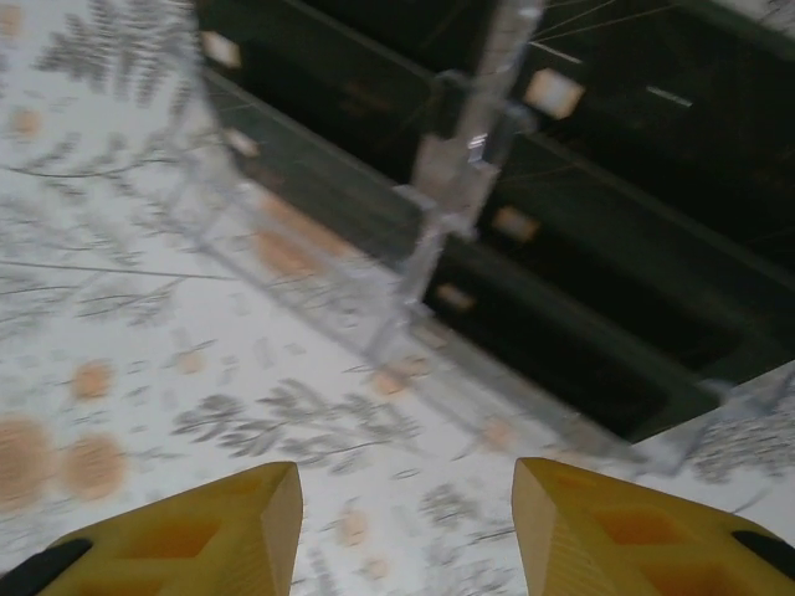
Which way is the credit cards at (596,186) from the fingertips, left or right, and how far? Right by 0.047 metres
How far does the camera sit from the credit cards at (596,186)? Approximately 0.117 metres
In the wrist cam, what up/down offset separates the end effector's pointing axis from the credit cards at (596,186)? Up by 0.047 metres
